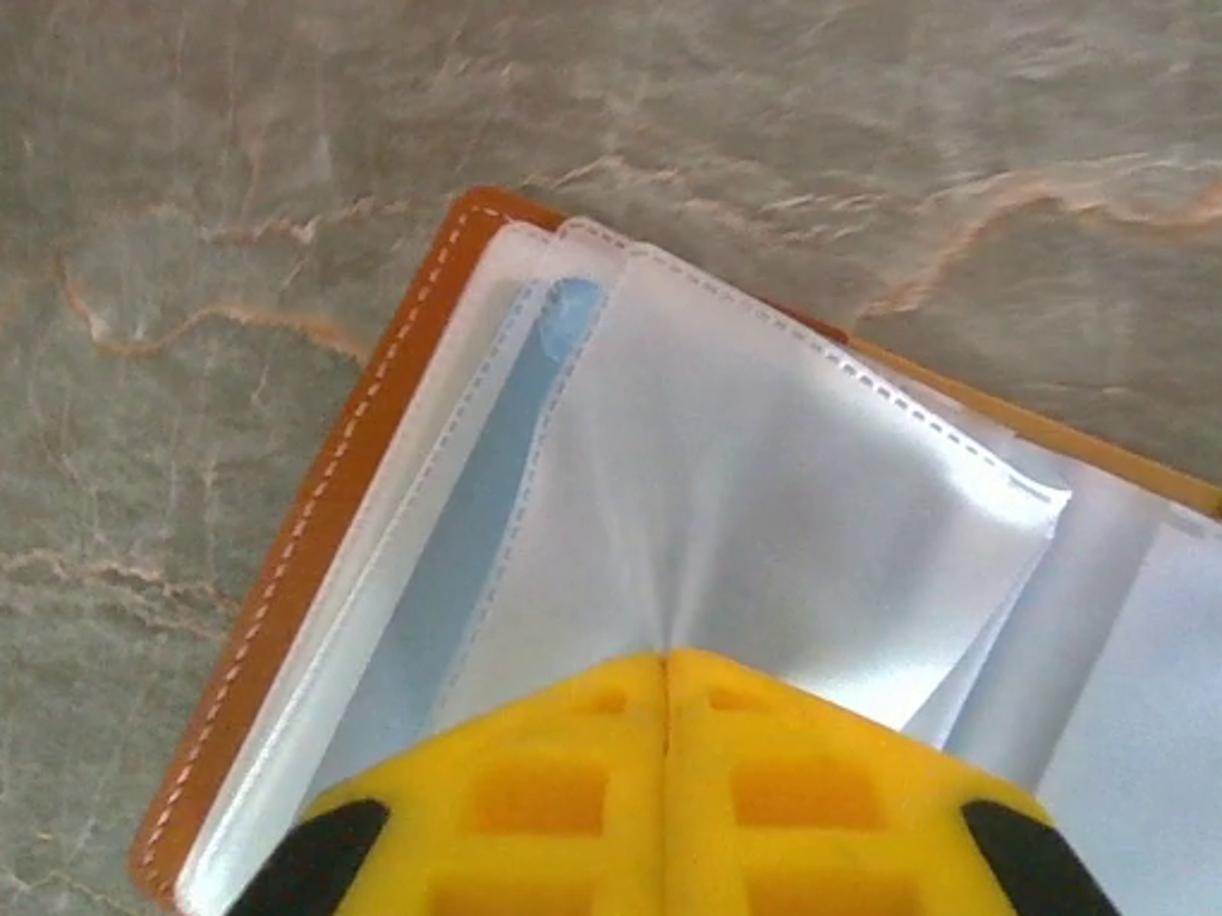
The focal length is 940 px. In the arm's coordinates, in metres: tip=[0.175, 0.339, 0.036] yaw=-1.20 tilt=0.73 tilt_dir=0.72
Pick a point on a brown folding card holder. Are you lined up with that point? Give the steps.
Brown folding card holder: pixel (300, 596)
Going straight down, the gripper lands at: (726, 676)
Offset right in the picture ~ -0.059 m
Offset up in the picture ~ 0.009 m
Picture right, in the arm's axes = (cos(yaw), sin(yaw)) = (cos(-1.20), sin(-1.20)) = (0.362, -0.932)
Picture up, in the arm's axes = (-sin(yaw), cos(yaw)) = (0.932, 0.362)
Move = offset right * picture right + offset up * picture up = -0.059 * (0.362, -0.932) + 0.009 * (0.932, 0.362) = (-0.013, 0.058) m
Goal = tip + move = (0.175, 0.339) + (-0.013, 0.058) = (0.162, 0.397) m
Length of the move = sqrt((-0.013)**2 + 0.058**2) = 0.059 m
Lined up (within 0.02 m)? 0.059 >= 0.02, so no
